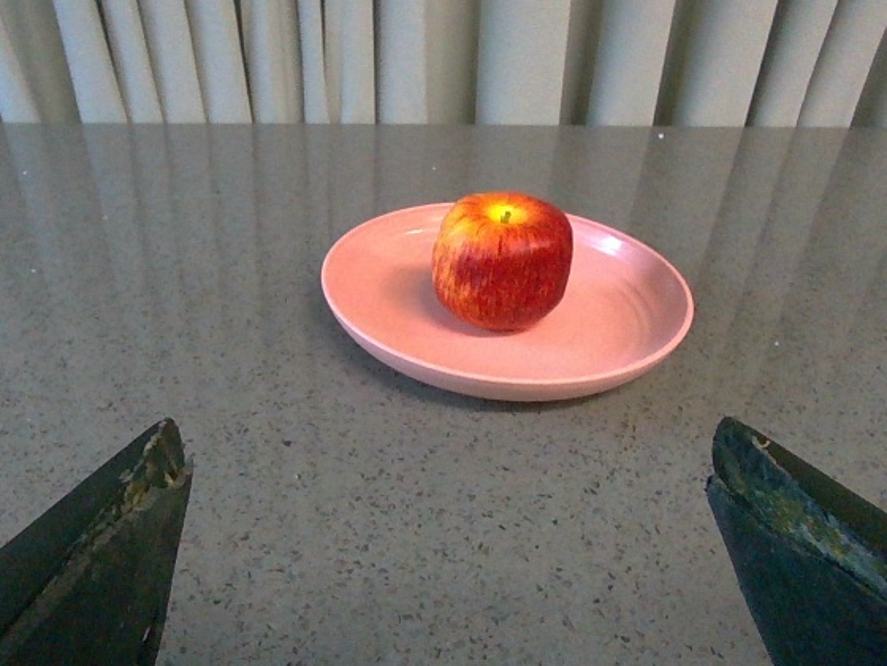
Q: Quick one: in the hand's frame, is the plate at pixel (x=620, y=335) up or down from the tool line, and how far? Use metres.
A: 0.114 metres down.
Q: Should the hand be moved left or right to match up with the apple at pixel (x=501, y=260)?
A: Right.
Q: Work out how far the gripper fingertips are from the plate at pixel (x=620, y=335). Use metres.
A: 0.256 metres.
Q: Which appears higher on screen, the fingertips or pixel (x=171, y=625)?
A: The fingertips.
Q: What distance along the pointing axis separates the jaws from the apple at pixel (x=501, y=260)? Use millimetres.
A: 186 millimetres.
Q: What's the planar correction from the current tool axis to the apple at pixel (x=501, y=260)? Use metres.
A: 0.048 metres right and 0.064 metres down.
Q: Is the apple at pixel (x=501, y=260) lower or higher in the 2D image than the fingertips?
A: Higher.
